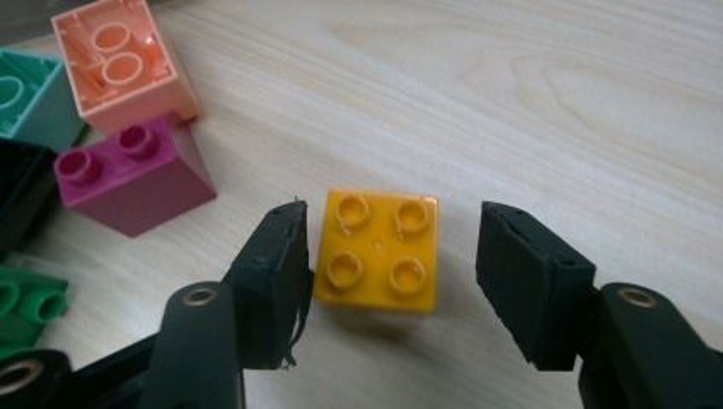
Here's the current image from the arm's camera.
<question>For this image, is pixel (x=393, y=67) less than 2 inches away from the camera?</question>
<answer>no</answer>
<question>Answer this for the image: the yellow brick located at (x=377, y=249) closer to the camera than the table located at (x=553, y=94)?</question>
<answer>yes</answer>
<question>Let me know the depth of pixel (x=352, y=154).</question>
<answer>5.2 inches</answer>
